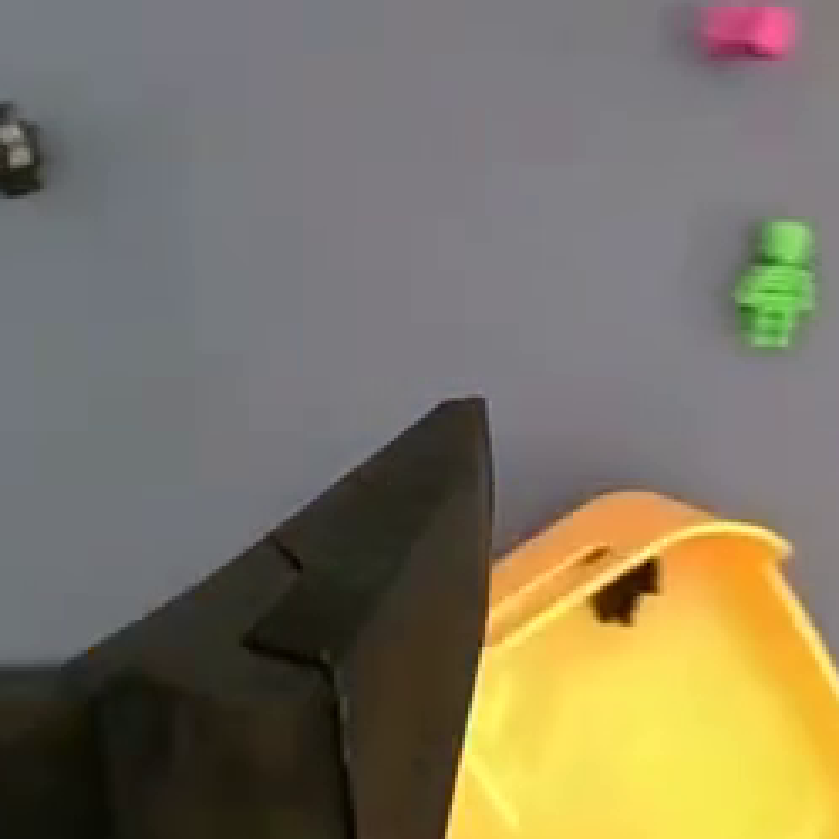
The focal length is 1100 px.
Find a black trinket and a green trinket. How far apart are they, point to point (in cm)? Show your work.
Black trinket: at (1, 149), depth ≈ 23.1 cm
Green trinket: at (776, 284), depth ≈ 29.5 cm
Gap in the image plane ≈ 17.8 cm
Depth gap = 29.5 - 23.1 = 6.4 cm
Distance = sqrt(gap in the image plane^2 + depth gap^2) = sqrt(17.8^2 + 6.4^2) = 18.9 cm
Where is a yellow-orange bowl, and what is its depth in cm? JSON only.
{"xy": [655, 739], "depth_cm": 30.8}
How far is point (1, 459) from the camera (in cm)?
25.5
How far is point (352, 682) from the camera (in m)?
0.060
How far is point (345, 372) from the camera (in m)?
0.275
